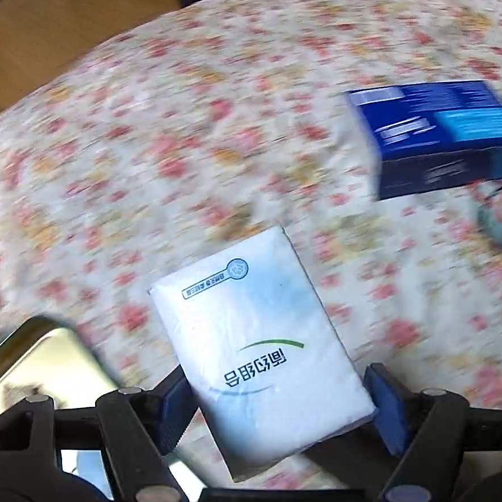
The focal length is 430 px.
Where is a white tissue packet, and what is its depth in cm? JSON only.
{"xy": [273, 378], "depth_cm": 12.3}
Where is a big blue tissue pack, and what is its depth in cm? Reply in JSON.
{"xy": [447, 133], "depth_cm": 32.0}
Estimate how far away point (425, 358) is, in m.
0.29
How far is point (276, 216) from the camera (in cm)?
35.2
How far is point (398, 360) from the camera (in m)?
0.29
